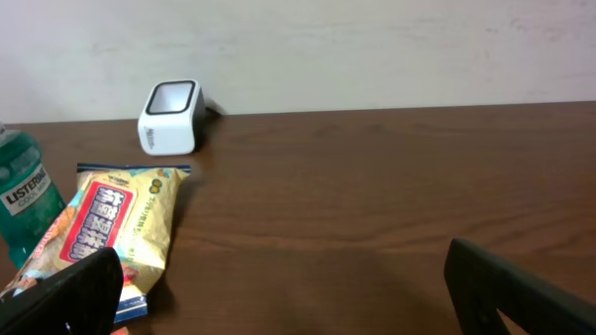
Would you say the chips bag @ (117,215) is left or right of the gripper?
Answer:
left
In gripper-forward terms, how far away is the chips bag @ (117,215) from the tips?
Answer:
199 millimeters
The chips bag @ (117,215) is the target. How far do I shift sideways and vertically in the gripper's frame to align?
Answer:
163 millimeters left / 119 millimeters down
